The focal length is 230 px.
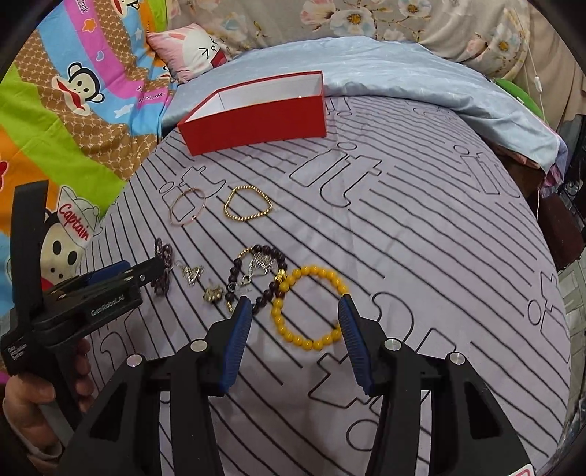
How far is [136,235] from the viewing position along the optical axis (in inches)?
9.94

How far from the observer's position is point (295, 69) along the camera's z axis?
0.483 m

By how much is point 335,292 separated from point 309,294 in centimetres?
2.0

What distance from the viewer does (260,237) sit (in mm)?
215

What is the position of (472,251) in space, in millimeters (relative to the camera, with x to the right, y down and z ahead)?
(166, 5, 163)

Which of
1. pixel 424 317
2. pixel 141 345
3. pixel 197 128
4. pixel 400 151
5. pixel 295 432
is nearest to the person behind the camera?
pixel 295 432

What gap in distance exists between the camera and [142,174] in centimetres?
34.8

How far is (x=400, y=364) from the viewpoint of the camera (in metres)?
0.064

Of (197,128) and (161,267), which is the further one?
(197,128)

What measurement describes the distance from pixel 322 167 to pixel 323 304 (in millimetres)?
163

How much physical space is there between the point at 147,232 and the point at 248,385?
229mm

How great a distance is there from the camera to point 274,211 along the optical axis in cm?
23.0

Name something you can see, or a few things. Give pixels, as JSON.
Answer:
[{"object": "small pink pillow", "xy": [190, 54]}]

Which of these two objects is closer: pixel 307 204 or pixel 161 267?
pixel 161 267

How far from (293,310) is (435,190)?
0.643ft

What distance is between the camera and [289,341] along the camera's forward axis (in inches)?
6.06

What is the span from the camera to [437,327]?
138 millimetres

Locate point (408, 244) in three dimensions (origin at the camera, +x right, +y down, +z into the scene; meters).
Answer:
(0.100, -0.002, 0.182)
